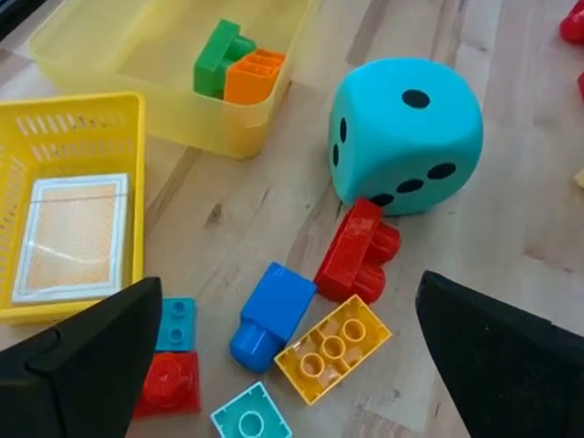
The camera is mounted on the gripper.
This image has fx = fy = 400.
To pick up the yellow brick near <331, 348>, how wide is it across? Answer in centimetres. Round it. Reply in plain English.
A gripper closing on the yellow brick near <331, 348> needs an opening of about 3 centimetres.

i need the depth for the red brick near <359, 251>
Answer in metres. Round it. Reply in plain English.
In this image, the depth of the red brick near <359, 251> is roughly 0.25 metres.

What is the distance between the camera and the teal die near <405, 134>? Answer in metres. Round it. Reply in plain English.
Measured from the camera, the teal die near <405, 134> is 0.23 metres away.

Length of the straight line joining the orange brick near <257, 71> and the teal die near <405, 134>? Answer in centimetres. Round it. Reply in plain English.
The 3D distance between the orange brick near <257, 71> and the teal die near <405, 134> comes to 12 centimetres.

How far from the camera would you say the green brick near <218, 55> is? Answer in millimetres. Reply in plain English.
The distance from the camera to the green brick near <218, 55> is 326 millimetres.

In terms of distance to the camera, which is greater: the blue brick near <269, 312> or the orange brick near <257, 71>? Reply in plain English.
Out of the blue brick near <269, 312> and the orange brick near <257, 71>, the one further from the camera is the orange brick.

